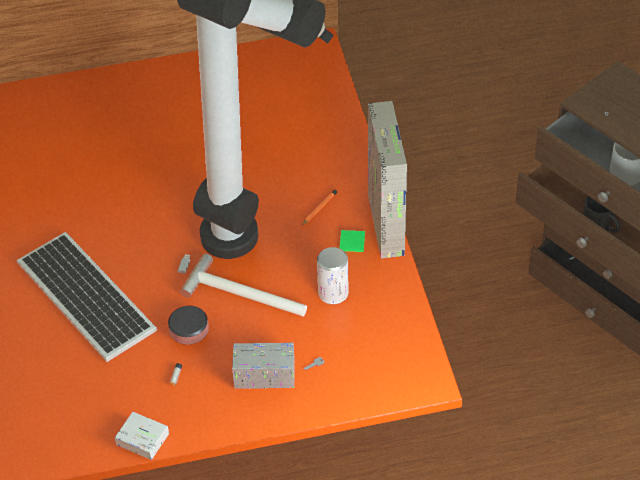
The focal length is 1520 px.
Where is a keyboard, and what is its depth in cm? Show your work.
Pixel: (86, 296)
Edge pixels: (65, 314), (107, 276)
Size in the image = √((107 - 65)² + (314 - 276)²) = 57 px
Physical size ≈ 12.9 cm
Distance from the camera = focal length × physical size / size in the image = 1520 × 12.9 / 57 = 344.0 cm
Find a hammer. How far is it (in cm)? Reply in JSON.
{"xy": [235, 288], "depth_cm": 331.1}
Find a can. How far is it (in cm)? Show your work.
Pixel: (332, 275)
Edge pixels: (317, 275), (347, 275)
Size in the image = 347 - 317 = 30 px
Physical size ≈ 6.4 cm
Distance from the camera = focal length × physical size / size in the image = 1520 × 6.4 / 30 = 324.3 cm
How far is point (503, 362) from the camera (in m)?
4.22
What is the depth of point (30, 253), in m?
3.40
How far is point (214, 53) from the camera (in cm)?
299.3
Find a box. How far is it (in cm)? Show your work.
Pixel: (142, 435)
Edge pixels: (122, 427), (161, 443)
Size in the image = √((161 - 122)² + (443 - 427)²) = 42 px
Physical size ≈ 8.8 cm
Distance from the camera = focal length × physical size / size in the image = 1520 × 8.8 / 42 = 318.5 cm
